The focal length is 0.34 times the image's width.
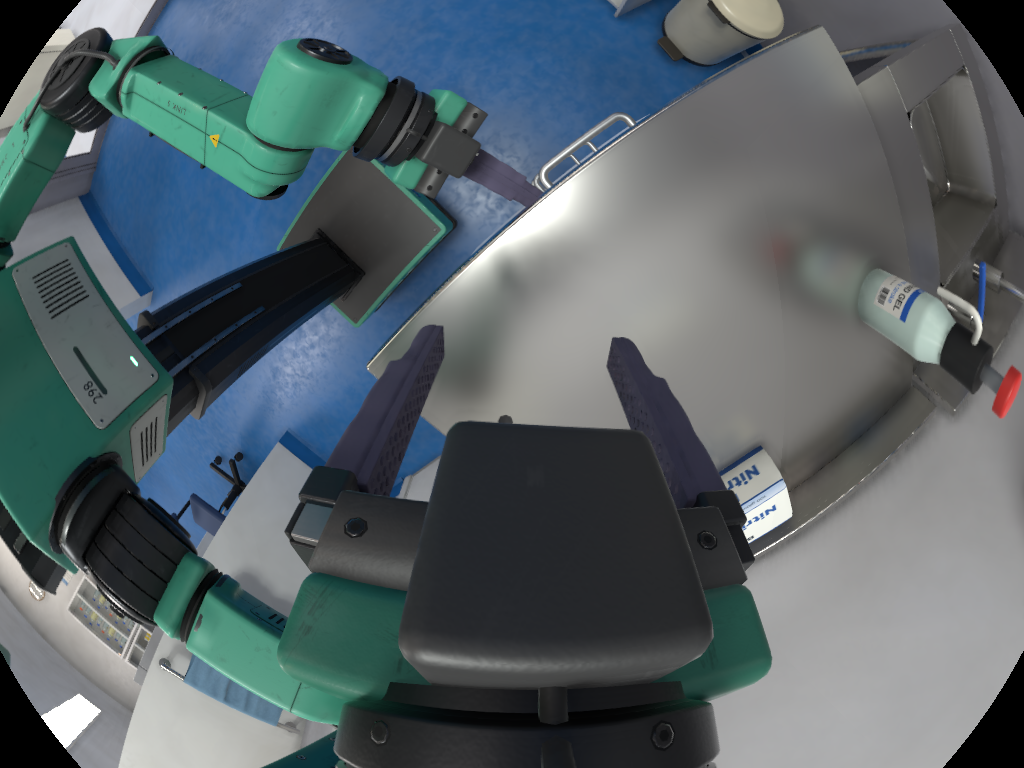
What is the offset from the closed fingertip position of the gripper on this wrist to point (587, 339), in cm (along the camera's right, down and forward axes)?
(6.0, -2.1, 13.7)

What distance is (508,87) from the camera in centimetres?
81.5

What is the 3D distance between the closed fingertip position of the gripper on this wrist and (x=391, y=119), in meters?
0.172

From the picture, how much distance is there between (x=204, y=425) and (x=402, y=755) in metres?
2.593

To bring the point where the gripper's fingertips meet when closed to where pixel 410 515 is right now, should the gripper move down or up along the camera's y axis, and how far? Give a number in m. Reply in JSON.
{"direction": "down", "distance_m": 0.043}

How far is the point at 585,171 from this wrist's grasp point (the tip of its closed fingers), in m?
0.165

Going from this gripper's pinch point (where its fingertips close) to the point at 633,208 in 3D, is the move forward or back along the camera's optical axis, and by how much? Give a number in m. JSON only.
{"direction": "forward", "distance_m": 0.074}

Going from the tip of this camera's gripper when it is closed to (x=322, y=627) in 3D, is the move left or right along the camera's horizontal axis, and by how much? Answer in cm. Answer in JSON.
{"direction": "left", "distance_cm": 3.6}

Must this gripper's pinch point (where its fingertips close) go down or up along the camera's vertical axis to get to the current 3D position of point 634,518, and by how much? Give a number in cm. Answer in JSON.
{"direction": "down", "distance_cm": 3.4}

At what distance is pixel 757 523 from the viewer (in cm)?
35.7

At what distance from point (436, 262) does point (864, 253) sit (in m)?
1.161

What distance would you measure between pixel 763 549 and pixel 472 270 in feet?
1.833

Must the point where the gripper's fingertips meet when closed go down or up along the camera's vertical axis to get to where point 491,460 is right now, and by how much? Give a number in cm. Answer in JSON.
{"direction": "down", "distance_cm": 2.8}

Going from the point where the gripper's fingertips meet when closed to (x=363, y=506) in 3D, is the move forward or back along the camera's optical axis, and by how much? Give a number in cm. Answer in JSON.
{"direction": "back", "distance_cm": 10.7}

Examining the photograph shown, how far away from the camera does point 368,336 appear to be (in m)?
1.298

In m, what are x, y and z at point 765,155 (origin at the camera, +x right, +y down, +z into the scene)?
(0.221, -0.200, 0.199)

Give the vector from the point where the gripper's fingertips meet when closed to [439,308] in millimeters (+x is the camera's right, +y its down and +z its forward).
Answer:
(-71, -47, 127)

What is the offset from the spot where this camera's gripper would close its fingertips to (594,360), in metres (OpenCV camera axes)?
(0.069, -0.003, 0.148)

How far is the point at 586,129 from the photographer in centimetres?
88.1

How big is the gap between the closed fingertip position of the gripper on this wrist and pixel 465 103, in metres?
0.190
